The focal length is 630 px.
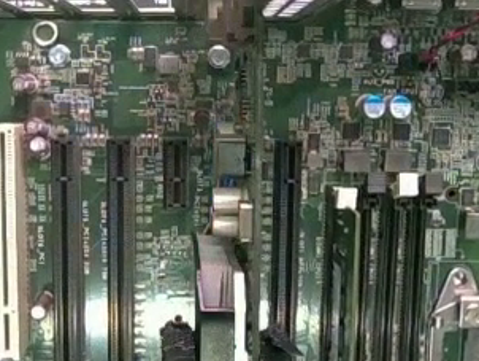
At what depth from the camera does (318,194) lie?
9.34 inches

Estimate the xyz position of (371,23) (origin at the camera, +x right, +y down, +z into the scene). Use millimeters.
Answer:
(48, -57, 229)

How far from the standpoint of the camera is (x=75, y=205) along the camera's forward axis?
23.0 centimetres

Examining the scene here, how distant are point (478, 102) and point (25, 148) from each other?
0.553 feet

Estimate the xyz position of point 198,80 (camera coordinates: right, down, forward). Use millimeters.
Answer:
(-15, -37, 228)

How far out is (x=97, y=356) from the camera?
0.240 m

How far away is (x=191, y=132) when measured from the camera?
23.1 centimetres

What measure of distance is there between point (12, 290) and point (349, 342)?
0.128 meters

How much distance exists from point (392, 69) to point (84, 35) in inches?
4.47

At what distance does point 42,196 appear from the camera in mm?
230

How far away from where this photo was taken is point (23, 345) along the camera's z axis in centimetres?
22.6

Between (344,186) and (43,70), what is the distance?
11.9 cm

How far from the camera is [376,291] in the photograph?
0.243m

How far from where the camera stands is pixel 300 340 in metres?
0.244

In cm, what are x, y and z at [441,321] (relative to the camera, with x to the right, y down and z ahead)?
(7.5, 5.3, 24.1)

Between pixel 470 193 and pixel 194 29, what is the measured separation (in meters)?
0.120

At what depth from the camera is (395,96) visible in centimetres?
22.6

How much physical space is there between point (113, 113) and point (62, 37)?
0.033 metres
